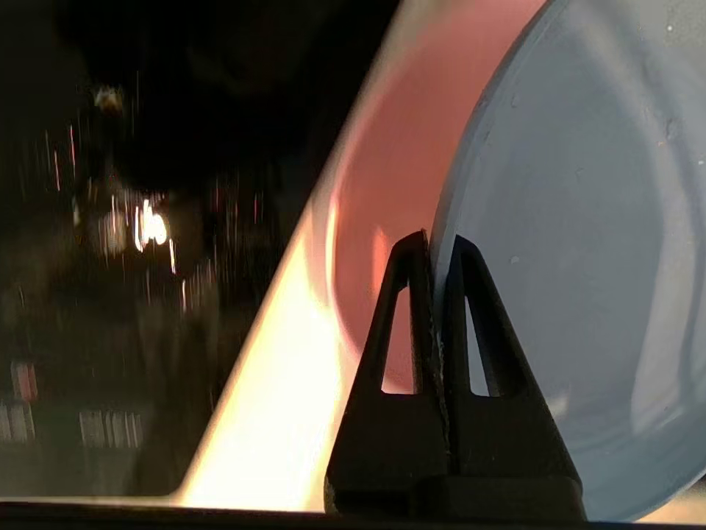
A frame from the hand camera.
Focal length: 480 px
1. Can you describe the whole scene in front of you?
My two black gripper fingers are at the rim of a blue-grey dish on the right, and a pink round dish lies partly hidden behind it on a pale surface. The left side is filled by a dark, shiny surface with bright, streaky reflections. A strong warm glow lights the pale area between them.
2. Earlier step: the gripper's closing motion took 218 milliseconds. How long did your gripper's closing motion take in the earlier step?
It took 218 milliseconds.
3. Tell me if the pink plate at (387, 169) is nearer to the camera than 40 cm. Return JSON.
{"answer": true}
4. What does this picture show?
Black gripper fingers are closed on the rim of a blue-grey round dish, with a pink dish behind it and a dark glossy surface to the left.
